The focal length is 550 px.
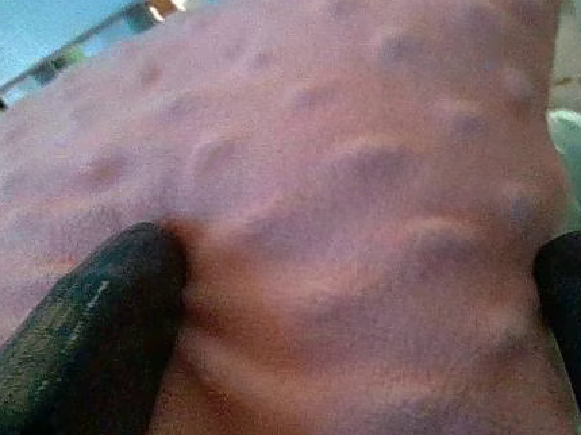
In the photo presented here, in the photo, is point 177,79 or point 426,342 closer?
point 426,342

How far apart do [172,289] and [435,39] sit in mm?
71

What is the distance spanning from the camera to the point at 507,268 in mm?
88

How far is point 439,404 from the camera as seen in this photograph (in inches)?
2.83

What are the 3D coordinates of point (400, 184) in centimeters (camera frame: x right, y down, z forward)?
(1.8, -0.5, 9.0)

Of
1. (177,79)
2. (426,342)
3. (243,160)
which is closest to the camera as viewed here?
(426,342)

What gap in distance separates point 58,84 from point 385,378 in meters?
0.144

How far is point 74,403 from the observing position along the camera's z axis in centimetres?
6.5

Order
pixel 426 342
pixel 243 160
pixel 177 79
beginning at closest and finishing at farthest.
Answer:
pixel 426 342 → pixel 243 160 → pixel 177 79

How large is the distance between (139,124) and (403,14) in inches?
2.44

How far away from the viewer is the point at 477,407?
0.072 meters

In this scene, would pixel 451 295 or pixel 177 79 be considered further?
pixel 177 79

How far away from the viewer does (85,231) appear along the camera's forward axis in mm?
110

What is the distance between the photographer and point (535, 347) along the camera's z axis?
0.084m

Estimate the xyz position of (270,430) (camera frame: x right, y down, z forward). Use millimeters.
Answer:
(-3, 31, 80)

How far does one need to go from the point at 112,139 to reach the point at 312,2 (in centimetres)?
5.7

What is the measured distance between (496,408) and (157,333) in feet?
0.167

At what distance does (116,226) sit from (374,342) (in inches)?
2.27

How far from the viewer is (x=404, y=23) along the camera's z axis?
115mm

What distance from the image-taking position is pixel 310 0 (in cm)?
13.2

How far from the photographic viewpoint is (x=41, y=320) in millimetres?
71

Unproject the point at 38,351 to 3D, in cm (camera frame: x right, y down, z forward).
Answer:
(-2.9, 1.6, 6.6)

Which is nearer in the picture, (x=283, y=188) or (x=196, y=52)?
(x=283, y=188)
